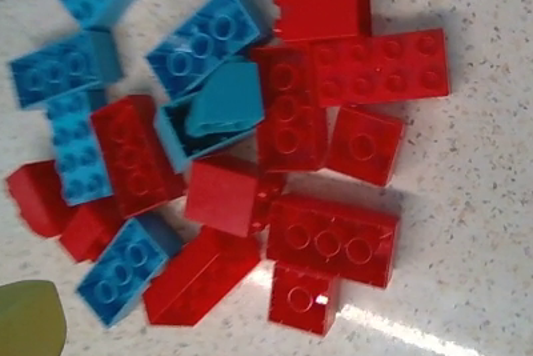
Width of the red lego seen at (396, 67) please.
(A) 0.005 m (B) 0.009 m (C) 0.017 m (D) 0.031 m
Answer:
D
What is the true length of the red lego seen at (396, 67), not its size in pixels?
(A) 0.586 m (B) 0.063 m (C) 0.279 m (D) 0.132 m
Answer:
B
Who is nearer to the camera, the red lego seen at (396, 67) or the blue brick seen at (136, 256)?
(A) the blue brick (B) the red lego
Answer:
B
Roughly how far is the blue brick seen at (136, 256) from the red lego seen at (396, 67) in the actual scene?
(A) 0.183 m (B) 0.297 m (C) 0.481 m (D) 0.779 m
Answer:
A
